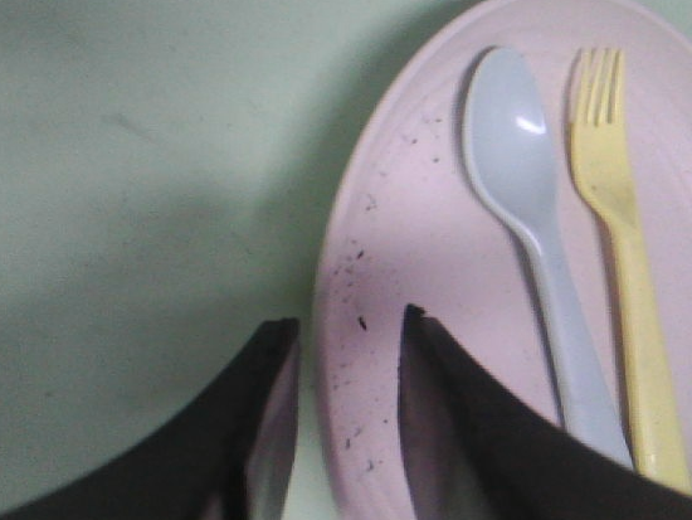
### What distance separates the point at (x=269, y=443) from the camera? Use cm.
approximately 9.1 centimetres

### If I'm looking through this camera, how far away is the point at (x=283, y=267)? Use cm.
approximately 16.2 centimetres

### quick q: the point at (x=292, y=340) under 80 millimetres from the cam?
no

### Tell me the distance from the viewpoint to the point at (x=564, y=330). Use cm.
approximately 19.7 centimetres

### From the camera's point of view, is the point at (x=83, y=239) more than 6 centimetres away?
yes

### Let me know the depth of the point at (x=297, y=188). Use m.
approximately 0.164 metres

